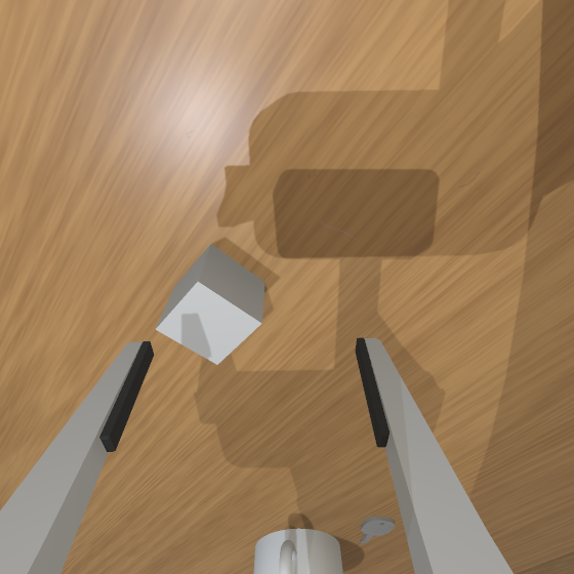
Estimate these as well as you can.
Find the distance between the block at [213, 306] and the camera. Use millimetres.
Roughly 156 mm
From where this photo was taken, how far away is the key at [376, 527]? Use millimetres.
Roughly 329 mm
Depth reading at the spot at pixel [168, 230]? Use millimetres.
Roughly 173 mm
Camera distance of the spot at pixel [228, 411]? Use millimetres.
Roughly 245 mm
how far away is the spot at pixel [161, 246] from the camera in this shot
Use millimetres.
Roughly 177 mm
please estimate depth for the spot at pixel [6, 441]
Use millimetres.
Roughly 260 mm
From where this photo was taken, how far away is the spot at pixel [289, 443]? Use millimetres.
Roughly 265 mm
